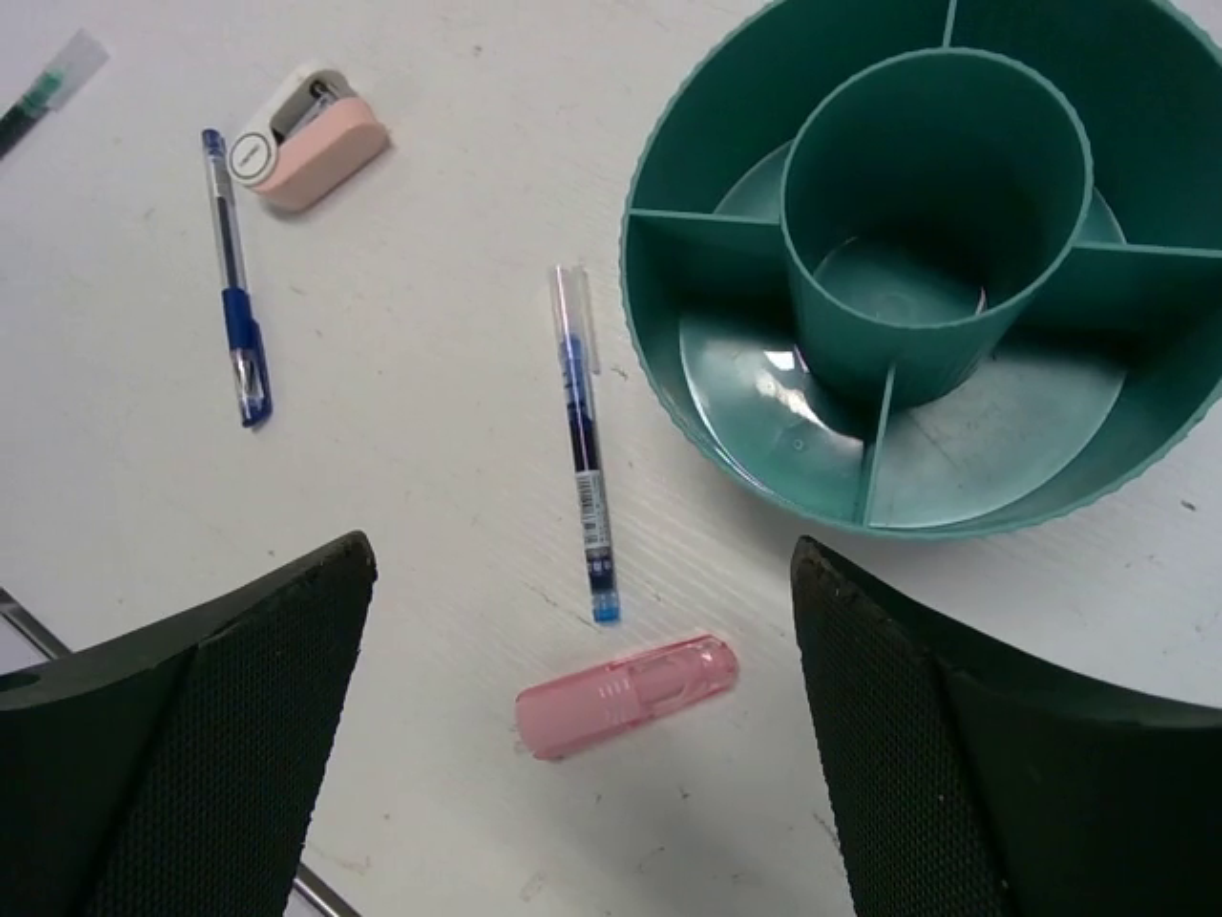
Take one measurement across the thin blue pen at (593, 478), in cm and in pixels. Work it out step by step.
True size: about 14.3 cm
Endpoints: (566, 269), (612, 623)
Apparent size = sqrt((612 - 566)^2 + (623 - 269)^2) = 357 px
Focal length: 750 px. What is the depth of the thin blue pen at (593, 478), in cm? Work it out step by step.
Depth = focal length * true size / apparent size = 750 * 14.3 / 357 = 30.0 cm
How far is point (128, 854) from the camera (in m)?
0.07
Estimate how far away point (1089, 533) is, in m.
0.25
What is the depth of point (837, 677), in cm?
12.0
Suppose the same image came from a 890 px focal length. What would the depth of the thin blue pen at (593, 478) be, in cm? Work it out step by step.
Depth = focal length * true size / apparent size = 890 * 14.3 / 357 = 35.6 cm
